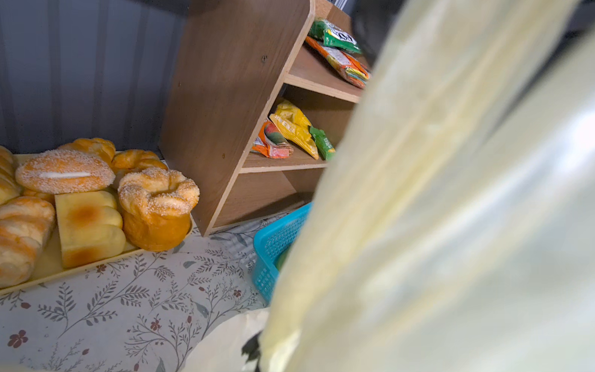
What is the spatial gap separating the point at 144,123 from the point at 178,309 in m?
0.368

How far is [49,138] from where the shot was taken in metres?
0.409

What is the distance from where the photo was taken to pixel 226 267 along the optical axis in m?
0.462

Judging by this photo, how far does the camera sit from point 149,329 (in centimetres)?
33.0

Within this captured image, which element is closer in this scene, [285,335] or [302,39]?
[285,335]

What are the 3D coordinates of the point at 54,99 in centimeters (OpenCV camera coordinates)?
(-38.8, -12.9, 38.0)

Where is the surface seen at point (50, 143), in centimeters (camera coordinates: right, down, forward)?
(-43.5, -7.0, 41.4)

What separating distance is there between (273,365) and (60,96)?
1.706 ft

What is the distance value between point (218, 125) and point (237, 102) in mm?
59

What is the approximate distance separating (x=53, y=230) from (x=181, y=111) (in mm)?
276

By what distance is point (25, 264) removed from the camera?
27.4 cm

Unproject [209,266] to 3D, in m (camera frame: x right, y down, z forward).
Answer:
(-0.163, 0.139, 0.446)

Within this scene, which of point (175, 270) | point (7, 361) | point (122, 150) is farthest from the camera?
point (122, 150)

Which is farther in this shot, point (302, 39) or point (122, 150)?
point (122, 150)

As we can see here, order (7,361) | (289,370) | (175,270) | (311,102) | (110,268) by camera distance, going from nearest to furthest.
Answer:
(289,370) < (7,361) < (110,268) < (175,270) < (311,102)

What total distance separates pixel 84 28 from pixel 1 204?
25.5 cm

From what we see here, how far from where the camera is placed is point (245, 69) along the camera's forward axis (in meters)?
0.356

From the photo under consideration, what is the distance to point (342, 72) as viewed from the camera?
0.466m

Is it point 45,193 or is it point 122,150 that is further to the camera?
point 122,150

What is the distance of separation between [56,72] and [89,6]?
0.345ft

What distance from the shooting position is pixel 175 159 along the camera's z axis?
20.60 inches

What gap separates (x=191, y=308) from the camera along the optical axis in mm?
379

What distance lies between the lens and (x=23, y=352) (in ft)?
0.817
